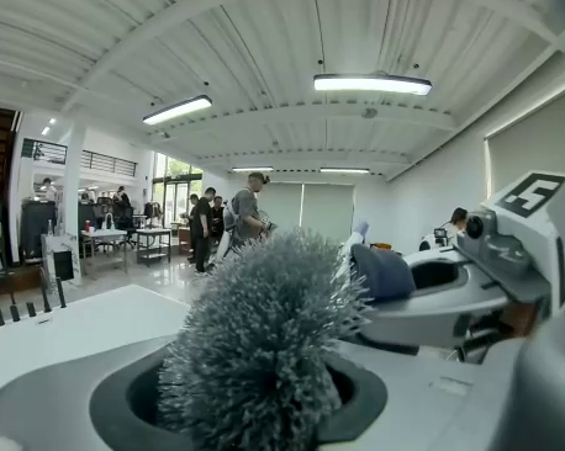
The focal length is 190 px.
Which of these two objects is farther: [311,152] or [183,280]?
[311,152]

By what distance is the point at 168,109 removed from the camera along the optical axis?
1.912 meters

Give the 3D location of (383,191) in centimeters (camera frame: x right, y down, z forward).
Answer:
(301.8, -102.7, 546.2)

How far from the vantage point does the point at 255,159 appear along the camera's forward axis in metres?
4.737

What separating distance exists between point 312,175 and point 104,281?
568.1 cm

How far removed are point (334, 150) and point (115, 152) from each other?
6267 millimetres

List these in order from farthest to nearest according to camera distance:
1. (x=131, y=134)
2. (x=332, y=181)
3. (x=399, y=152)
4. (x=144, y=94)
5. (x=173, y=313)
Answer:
(x=332, y=181), (x=399, y=152), (x=131, y=134), (x=144, y=94), (x=173, y=313)

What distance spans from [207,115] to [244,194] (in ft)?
6.015

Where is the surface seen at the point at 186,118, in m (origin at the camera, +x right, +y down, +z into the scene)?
(-1.590, -1.933, 2.780)

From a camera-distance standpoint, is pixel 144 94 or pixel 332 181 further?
pixel 332 181

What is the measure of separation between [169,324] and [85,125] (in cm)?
349.1

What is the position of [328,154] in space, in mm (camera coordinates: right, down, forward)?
(1144, -1707, 4469)

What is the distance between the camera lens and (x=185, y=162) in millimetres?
4276

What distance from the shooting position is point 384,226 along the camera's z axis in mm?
5467

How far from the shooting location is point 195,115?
8.891 feet

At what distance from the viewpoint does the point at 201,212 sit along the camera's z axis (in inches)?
118.82

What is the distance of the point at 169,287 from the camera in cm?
236.6

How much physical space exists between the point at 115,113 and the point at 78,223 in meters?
2.012

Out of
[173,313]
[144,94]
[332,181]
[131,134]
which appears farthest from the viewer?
[332,181]

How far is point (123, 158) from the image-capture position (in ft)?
14.180

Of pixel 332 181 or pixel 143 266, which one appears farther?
pixel 332 181

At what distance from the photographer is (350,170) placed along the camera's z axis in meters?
4.957

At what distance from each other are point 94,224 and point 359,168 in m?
6.197
